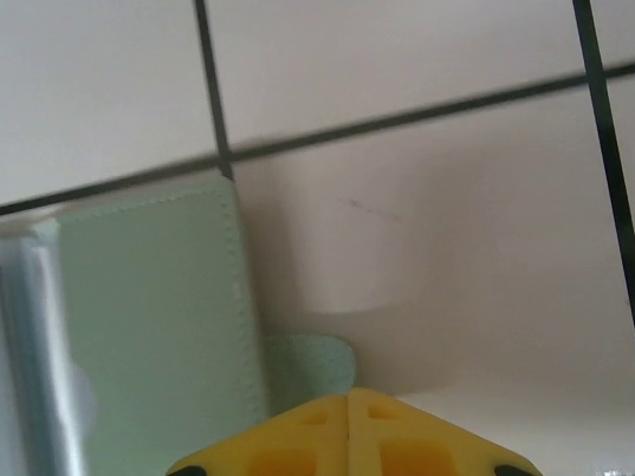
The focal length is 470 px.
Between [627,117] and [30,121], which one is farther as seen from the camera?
[30,121]

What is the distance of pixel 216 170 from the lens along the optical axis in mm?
136

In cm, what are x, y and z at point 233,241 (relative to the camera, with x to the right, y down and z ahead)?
(-2.3, 0.1, 13.1)

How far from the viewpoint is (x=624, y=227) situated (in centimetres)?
11.0

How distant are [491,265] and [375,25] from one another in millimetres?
71

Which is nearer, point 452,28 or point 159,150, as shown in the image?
point 452,28

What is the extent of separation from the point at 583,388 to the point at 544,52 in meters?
0.084

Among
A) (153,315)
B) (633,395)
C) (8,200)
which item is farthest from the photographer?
(8,200)

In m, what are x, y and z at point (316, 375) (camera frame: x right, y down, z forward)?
(0.000, 0.038, 0.127)

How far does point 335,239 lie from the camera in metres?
0.127

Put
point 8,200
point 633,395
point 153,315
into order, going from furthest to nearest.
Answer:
point 8,200 > point 153,315 > point 633,395

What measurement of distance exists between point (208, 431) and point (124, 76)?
107 millimetres

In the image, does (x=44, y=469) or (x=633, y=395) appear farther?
(x=44, y=469)

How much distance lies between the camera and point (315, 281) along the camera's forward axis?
128mm

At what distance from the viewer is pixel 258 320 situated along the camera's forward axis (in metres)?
0.130

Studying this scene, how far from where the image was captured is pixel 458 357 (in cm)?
11.9

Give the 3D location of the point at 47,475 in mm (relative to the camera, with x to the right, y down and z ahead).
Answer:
(-80, 71, 140)

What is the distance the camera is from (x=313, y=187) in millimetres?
129

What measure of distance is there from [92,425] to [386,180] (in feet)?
0.361

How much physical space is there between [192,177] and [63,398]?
0.076 metres

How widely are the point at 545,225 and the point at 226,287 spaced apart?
3.37 inches

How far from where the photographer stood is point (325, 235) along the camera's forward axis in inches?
5.04

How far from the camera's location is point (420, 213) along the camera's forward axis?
122mm
